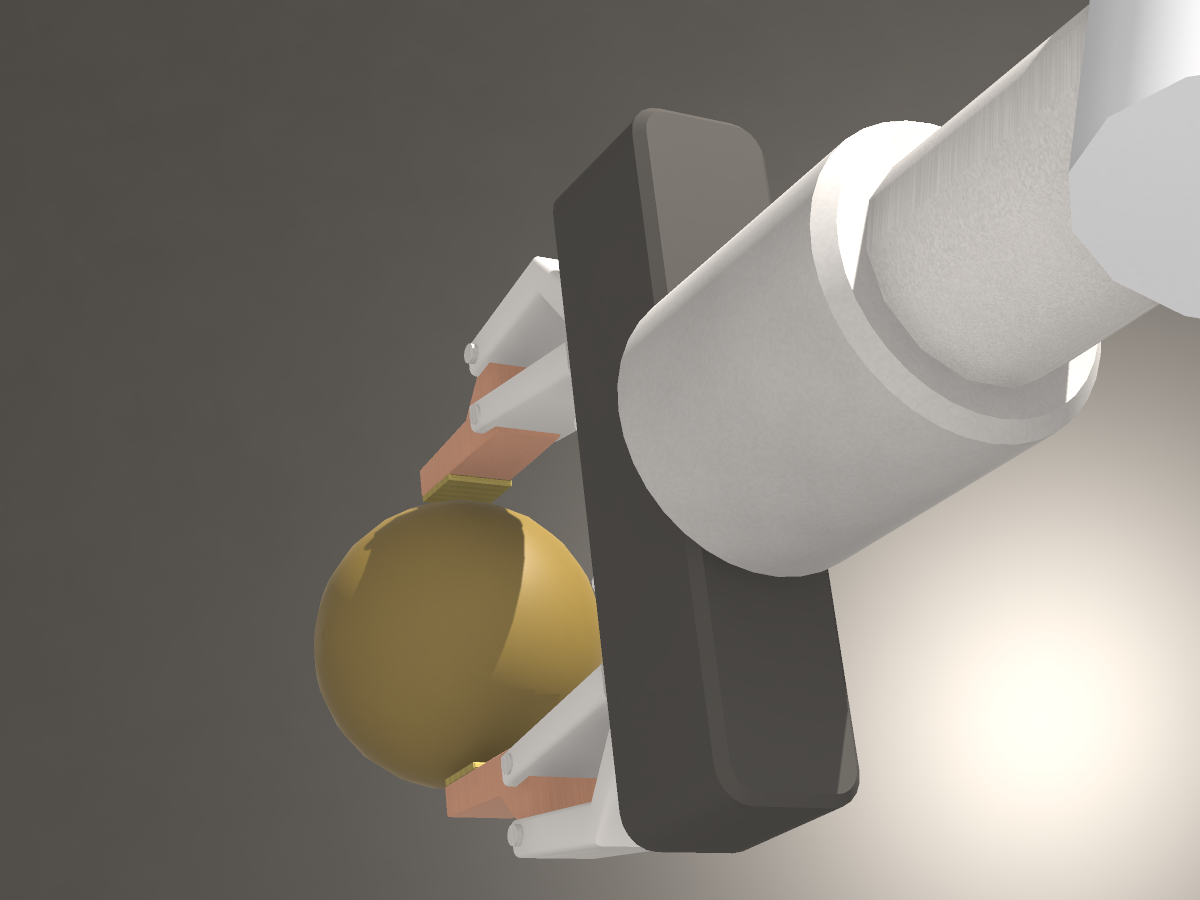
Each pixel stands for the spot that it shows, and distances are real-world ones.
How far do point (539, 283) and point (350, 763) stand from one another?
3.973 ft

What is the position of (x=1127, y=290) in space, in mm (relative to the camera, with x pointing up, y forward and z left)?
(23, 313, -77)

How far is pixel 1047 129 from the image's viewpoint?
0.30 metres

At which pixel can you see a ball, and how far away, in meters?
(452, 636), 0.466 meters

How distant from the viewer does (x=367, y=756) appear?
48.9cm

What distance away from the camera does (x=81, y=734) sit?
5.383 feet

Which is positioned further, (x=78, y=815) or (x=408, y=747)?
(x=78, y=815)

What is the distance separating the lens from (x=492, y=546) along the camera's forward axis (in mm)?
477

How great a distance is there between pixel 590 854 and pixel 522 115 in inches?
61.43

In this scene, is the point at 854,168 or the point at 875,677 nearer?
the point at 854,168

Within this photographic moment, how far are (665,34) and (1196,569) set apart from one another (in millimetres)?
695

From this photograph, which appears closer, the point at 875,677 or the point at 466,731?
the point at 466,731

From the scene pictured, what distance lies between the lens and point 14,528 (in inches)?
68.25

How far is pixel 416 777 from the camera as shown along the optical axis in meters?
0.48

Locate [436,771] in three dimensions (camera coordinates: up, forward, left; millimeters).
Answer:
(-71, 479, 36)

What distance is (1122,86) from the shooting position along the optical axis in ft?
0.89

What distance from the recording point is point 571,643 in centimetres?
47.9

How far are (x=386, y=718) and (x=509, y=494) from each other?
4.180ft
